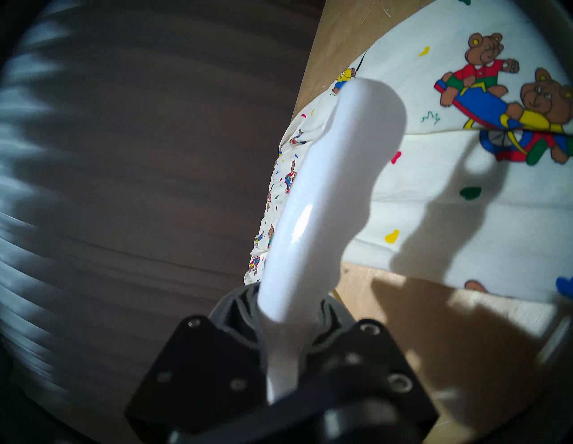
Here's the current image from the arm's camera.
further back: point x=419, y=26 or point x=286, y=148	point x=286, y=148
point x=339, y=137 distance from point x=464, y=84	76 mm
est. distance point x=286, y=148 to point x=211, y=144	748 mm
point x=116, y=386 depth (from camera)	1216 mm
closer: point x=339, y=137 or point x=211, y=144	point x=339, y=137
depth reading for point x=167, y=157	1001 mm
